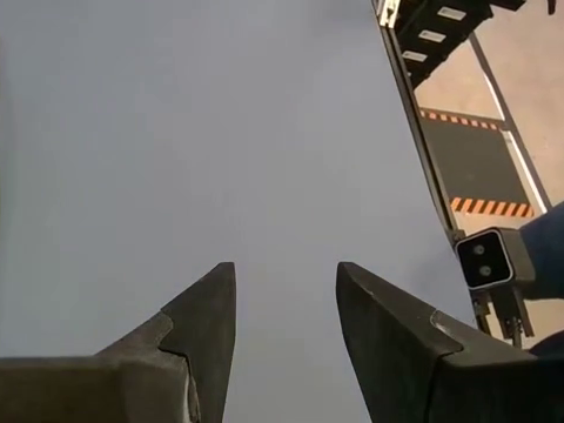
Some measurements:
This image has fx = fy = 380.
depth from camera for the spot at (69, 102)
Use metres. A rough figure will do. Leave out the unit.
0.28
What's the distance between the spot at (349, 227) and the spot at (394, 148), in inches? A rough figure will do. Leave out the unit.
4
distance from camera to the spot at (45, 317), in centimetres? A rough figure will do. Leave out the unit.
22
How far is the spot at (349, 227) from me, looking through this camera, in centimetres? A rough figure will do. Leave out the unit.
33
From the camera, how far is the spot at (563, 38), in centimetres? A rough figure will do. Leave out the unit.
279
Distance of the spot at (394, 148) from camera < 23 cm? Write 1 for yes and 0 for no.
0
